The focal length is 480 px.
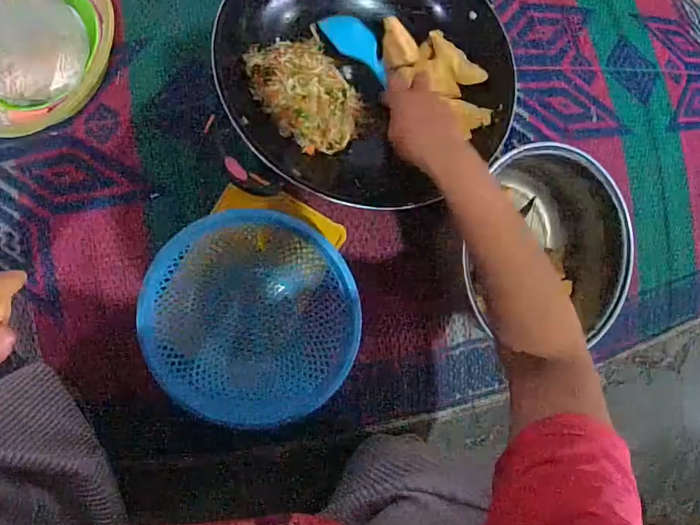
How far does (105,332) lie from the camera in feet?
1.75

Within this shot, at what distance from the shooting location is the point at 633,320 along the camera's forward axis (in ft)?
2.21

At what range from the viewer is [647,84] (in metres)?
0.66

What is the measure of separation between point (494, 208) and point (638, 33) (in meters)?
0.63

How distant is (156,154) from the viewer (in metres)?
0.53

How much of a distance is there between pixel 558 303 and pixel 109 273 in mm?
491

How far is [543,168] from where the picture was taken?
0.59m

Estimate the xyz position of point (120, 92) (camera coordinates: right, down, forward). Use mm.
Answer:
(-284, -218, 521)

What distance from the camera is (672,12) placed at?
2.226ft

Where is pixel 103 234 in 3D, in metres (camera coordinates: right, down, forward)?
(-0.298, -0.034, 0.521)

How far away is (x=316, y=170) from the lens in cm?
57.9

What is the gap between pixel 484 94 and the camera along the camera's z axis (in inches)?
21.57

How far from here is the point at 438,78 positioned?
21.75 inches

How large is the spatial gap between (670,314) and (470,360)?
404 mm

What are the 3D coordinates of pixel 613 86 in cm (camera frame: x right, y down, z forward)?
(44.4, -27.4, 64.9)

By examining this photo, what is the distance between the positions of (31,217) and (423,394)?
56.1 cm
